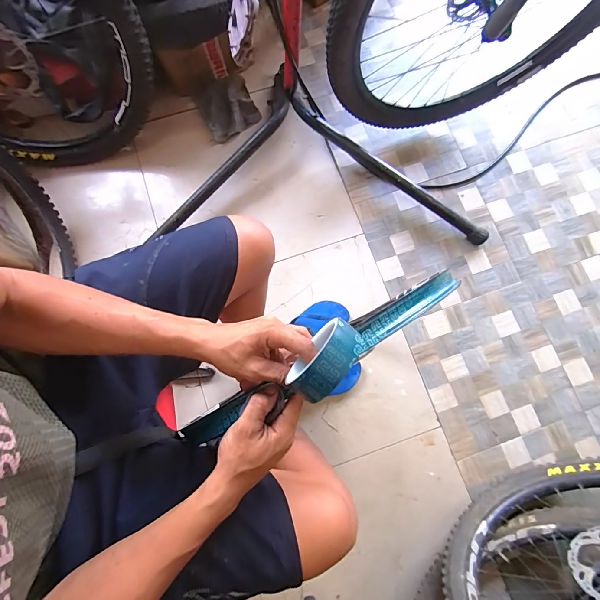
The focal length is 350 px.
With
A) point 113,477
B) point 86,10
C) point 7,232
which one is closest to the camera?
point 113,477

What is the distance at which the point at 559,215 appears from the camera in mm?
1081

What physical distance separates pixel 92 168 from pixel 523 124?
1.379m

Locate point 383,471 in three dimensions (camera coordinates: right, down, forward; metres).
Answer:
(0.225, 0.466, 0.940)

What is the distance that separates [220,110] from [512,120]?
0.943m

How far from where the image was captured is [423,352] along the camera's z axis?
0.996 m

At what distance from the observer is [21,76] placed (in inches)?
32.15

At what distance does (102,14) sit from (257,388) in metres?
0.902

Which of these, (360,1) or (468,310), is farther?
(468,310)

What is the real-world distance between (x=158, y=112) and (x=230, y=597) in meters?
1.261

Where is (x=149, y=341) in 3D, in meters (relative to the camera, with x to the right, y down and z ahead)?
(-0.170, 0.047, 0.393)

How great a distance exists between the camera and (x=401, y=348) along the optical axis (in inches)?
39.44

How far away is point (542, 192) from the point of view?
109.4 cm

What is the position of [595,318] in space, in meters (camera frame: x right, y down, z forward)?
(0.875, 0.056, 1.028)

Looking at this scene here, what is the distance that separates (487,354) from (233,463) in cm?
87.9

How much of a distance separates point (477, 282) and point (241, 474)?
923mm

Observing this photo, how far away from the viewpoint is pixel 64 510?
1.215ft

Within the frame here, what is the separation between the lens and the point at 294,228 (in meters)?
1.064

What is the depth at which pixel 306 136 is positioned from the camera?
111.8cm

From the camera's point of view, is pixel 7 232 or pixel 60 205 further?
pixel 60 205

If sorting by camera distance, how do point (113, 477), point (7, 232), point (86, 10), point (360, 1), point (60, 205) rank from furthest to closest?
point (60, 205) > point (7, 232) > point (86, 10) > point (360, 1) > point (113, 477)

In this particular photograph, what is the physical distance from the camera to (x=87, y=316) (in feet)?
1.223
